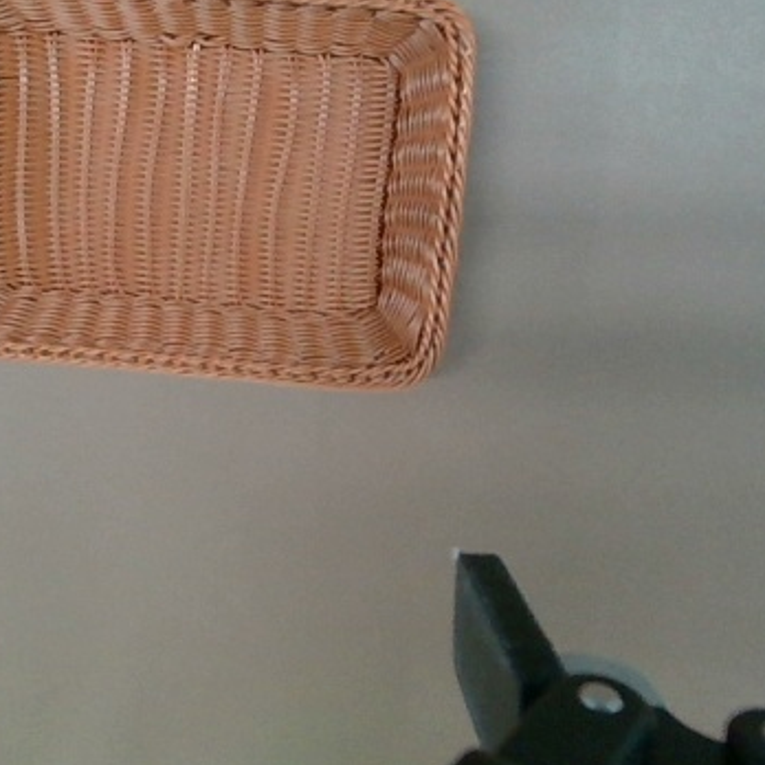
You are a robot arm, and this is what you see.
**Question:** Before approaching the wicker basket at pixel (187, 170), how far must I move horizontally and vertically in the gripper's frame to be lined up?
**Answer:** 3.9 cm to the left and 9.8 cm up

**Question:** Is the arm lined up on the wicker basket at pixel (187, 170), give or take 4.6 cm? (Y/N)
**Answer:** N

